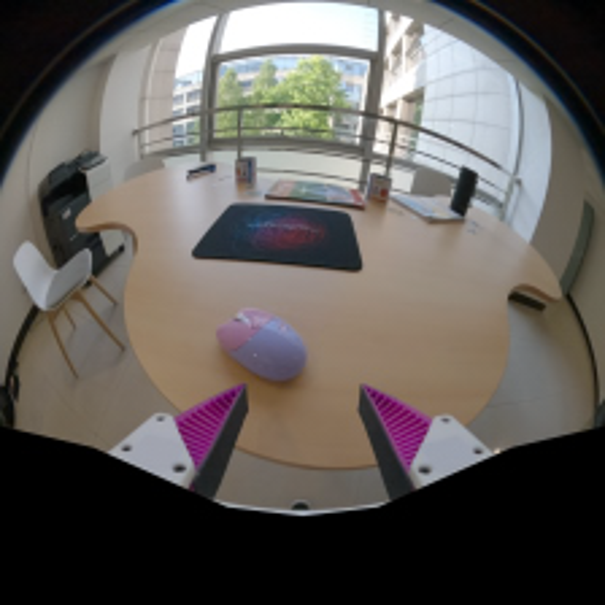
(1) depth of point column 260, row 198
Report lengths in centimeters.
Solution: Close to 59.3 cm.
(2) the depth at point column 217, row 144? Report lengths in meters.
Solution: Roughly 1.788 m.
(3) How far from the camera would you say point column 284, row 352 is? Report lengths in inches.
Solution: Close to 8.5 in.
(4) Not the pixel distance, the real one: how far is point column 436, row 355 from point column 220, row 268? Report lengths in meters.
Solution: Just about 0.336 m.
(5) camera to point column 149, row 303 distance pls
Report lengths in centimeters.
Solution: About 28.5 cm.
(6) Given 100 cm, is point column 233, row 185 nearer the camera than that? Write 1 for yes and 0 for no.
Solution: 1
